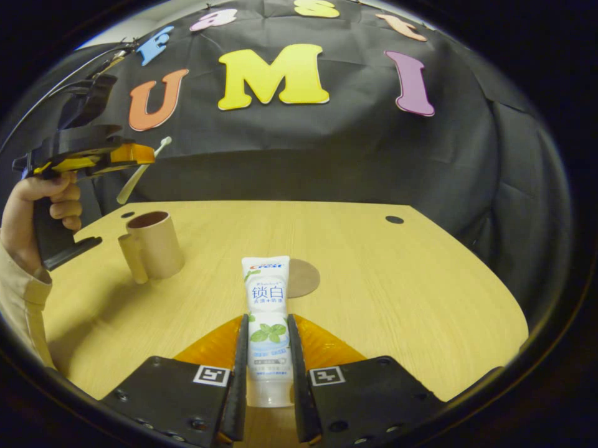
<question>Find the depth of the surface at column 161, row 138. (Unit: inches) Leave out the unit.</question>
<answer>20.7</answer>
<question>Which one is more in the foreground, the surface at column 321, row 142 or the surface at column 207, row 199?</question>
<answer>surface at column 321, row 142</answer>
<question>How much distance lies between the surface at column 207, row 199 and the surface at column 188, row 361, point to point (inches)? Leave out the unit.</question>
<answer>25.4</answer>
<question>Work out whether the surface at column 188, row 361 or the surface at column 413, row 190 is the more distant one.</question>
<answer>surface at column 413, row 190</answer>
